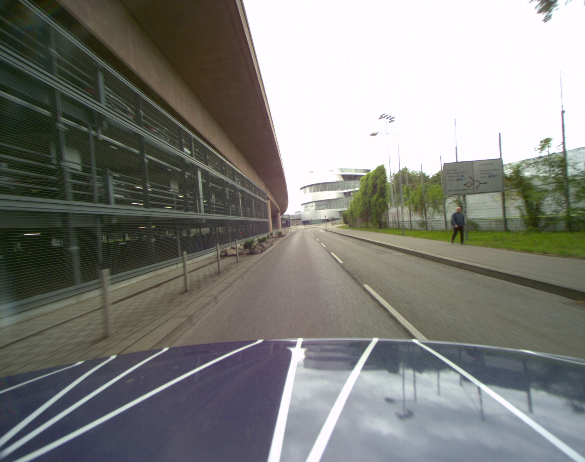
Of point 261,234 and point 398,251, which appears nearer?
point 398,251

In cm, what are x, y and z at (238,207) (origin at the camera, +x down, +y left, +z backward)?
(-189, 420, -1772)

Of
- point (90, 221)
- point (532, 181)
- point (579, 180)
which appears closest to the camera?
point (90, 221)

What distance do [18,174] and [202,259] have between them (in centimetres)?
720

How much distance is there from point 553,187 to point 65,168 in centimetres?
1950

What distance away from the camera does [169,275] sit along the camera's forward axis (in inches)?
320

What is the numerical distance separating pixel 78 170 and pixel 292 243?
15.5 metres

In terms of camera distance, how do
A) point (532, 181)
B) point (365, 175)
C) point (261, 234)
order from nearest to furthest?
1. point (532, 181)
2. point (261, 234)
3. point (365, 175)

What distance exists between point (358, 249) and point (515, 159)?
407 inches

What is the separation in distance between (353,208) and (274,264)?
34.3m

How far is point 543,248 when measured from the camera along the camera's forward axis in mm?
7946

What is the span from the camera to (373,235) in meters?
19.9

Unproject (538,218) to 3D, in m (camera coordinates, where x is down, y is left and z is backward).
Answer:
(-0.69, -13.32, -11.55)

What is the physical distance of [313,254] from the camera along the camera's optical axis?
473 inches

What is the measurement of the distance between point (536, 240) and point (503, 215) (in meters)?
4.71

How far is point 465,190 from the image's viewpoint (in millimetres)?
11511

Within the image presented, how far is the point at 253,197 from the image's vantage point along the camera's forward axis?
904 inches

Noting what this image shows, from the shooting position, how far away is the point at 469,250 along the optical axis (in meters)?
9.07

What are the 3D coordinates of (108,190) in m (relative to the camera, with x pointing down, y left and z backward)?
(-1.05, 4.80, -6.01)

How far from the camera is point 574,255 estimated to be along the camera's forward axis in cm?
675

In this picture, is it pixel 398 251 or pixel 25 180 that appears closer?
pixel 25 180

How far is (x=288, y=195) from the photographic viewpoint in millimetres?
67279

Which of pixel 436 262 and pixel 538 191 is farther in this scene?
pixel 538 191
